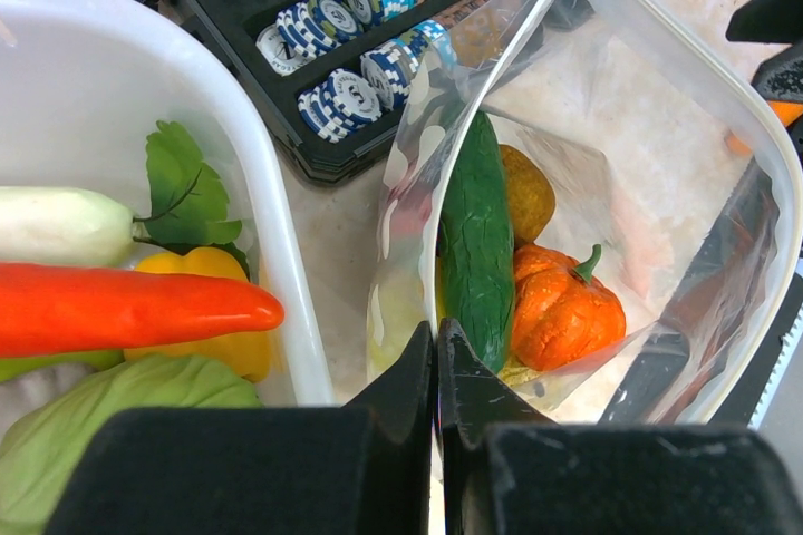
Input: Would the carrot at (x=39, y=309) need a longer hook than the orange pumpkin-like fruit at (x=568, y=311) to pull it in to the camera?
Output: no
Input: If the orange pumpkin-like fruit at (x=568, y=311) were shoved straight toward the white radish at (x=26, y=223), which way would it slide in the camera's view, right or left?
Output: left
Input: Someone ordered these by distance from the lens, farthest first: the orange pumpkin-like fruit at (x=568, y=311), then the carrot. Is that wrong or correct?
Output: correct
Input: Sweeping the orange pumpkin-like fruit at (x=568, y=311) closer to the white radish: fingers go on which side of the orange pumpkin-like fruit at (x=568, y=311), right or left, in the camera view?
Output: right
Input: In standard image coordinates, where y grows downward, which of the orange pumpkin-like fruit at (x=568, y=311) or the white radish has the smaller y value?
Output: the white radish
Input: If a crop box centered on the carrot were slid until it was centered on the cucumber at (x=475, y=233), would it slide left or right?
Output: right
